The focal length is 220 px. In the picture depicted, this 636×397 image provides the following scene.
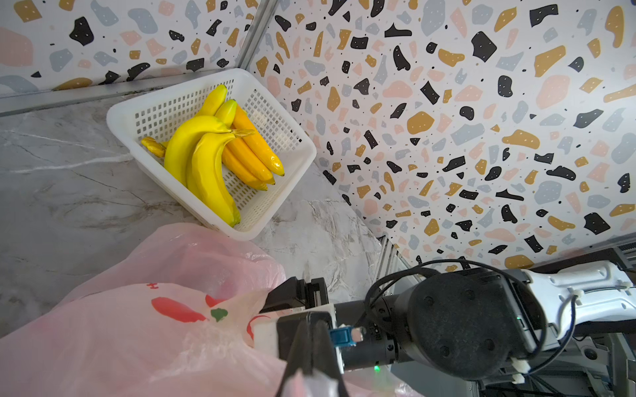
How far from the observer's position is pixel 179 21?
0.46 metres

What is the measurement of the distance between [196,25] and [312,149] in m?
0.36

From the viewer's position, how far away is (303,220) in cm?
59.4

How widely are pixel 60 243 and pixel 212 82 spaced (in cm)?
34.3

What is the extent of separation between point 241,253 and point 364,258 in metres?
0.40

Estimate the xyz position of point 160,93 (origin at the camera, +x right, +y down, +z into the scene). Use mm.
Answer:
(-252, -174, 364)

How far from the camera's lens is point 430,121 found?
1.963 ft

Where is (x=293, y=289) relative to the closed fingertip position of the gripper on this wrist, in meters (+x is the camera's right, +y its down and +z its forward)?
(-0.021, 0.027, 0.126)

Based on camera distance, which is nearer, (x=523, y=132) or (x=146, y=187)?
(x=146, y=187)

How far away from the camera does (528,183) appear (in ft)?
1.91

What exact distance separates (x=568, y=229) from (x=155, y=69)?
1.09 m

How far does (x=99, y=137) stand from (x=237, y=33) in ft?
1.41

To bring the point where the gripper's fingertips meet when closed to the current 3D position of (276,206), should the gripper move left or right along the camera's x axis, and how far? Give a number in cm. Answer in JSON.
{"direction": "left", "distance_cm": 7.1}

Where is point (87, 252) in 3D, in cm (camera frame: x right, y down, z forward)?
(-31.4, 6.0, 30.8)

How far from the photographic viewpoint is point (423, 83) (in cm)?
56.3

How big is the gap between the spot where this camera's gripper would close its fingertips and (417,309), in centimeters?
9.1

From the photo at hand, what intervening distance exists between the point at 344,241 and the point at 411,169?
0.29m

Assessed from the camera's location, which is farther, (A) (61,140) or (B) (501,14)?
(B) (501,14)

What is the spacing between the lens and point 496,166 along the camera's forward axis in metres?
0.59

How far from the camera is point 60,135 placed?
0.34 meters

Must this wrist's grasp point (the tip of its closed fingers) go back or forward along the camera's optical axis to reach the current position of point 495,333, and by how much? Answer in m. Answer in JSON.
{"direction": "forward", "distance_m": 0.048}

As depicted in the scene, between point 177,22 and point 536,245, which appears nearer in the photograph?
point 177,22

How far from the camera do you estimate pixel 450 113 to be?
574mm

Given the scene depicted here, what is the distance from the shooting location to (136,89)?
465 mm

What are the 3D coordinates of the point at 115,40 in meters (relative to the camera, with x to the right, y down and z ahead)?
(-0.350, -0.276, 0.393)

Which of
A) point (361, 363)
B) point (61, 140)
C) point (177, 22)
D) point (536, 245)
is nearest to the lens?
point (361, 363)

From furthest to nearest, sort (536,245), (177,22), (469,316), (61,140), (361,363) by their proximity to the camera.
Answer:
1. (536,245)
2. (177,22)
3. (61,140)
4. (361,363)
5. (469,316)
